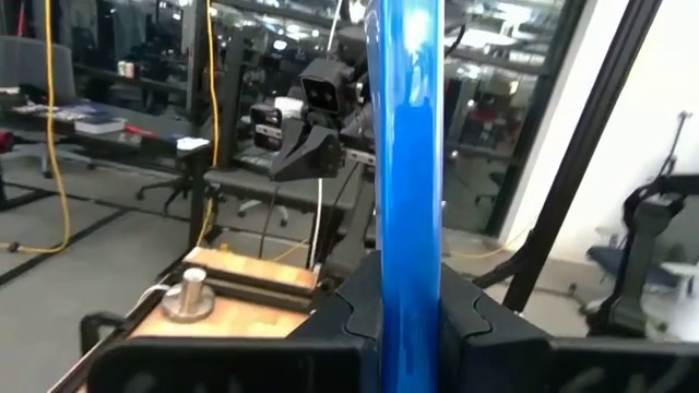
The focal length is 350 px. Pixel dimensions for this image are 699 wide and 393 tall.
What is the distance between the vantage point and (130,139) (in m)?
1.91

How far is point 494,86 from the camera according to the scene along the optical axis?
354.3 centimetres

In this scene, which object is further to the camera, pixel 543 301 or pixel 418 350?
pixel 543 301

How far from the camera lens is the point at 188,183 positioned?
325.9 cm

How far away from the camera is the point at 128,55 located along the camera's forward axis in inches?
130.85

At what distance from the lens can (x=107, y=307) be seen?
1.82 meters

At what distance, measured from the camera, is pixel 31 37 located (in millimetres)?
3064

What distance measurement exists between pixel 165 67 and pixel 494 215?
3677mm

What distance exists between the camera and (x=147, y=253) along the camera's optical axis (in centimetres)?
233.9

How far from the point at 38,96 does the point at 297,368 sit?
2958 millimetres

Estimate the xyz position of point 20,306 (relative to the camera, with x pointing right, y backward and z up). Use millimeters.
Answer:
(-1624, -1711, -518)

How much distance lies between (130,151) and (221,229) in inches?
41.53

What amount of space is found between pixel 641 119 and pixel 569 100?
568mm

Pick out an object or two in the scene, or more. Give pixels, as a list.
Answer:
- case (407, 164)

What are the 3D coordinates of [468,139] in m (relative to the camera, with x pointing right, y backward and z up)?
(1.222, -3.746, 0.647)

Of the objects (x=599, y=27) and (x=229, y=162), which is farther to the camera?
(x=599, y=27)

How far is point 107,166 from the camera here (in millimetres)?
3514

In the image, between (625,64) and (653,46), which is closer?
(625,64)
